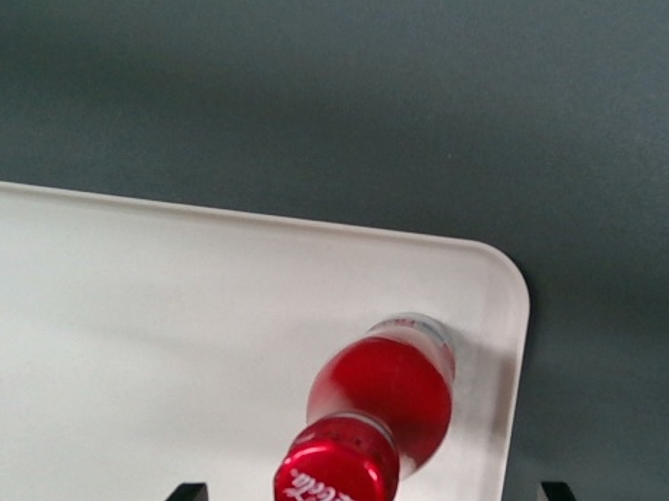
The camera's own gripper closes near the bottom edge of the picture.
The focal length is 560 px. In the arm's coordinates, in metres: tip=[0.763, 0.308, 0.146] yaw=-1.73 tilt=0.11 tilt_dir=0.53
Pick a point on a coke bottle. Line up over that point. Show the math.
Coke bottle: pixel (374, 429)
Going straight down, the gripper lands at: (367, 493)
Error right in the picture ~ 0.003 m
Error up in the picture ~ 0.019 m
Picture right, in the arm's axes = (cos(yaw), sin(yaw)) = (cos(-1.73), sin(-1.73)) = (-0.159, -0.987)
Picture up, in the arm's axes = (-sin(yaw), cos(yaw)) = (0.987, -0.159)
Move = error right * picture right + error up * picture up = 0.003 * (-0.159, -0.987) + 0.019 * (0.987, -0.159) = (0.018, -0.006) m
Target = tip + move = (0.763, 0.308) + (0.018, -0.006) = (0.781, 0.302) m
Length of the move = sqrt(0.018**2 + (-0.006)**2) = 0.019 m
Lined up to begin with (within 0.02 m)? 0.019 < 0.02, so yes
